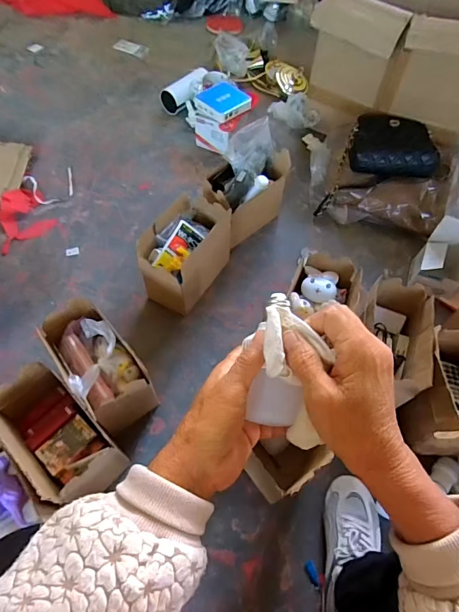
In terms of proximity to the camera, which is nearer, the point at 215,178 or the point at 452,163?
the point at 215,178

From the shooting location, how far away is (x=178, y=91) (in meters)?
1.274

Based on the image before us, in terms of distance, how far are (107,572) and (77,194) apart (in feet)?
3.445

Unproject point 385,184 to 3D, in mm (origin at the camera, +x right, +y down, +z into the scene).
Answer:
(418, -326, 1042)

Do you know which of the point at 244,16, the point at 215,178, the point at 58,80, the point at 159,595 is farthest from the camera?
the point at 244,16

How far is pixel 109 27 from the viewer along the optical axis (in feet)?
5.392

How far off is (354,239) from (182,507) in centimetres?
93.3

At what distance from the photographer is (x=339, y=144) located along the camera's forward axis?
3.941 feet

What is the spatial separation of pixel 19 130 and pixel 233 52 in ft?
2.497

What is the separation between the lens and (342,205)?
1.035 meters

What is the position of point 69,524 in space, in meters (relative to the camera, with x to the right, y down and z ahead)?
(-0.099, 0.135, 0.240)

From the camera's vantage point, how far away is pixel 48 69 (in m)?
1.431

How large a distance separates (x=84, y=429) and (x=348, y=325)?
563 millimetres

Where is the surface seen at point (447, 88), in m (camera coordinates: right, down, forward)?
(0.558, -0.557, 0.996)

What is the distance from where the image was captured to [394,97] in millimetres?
1072

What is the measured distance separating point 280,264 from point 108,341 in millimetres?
496

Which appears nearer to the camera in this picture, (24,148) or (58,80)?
(24,148)

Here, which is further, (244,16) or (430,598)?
(244,16)

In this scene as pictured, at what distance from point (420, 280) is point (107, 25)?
1.657 meters

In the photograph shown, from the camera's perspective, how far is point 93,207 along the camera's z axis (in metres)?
1.069

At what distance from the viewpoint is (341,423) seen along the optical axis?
0.250 m

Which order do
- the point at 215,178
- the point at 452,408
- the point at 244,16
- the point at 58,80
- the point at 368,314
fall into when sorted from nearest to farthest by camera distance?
1. the point at 452,408
2. the point at 368,314
3. the point at 215,178
4. the point at 58,80
5. the point at 244,16

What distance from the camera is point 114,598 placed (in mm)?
210
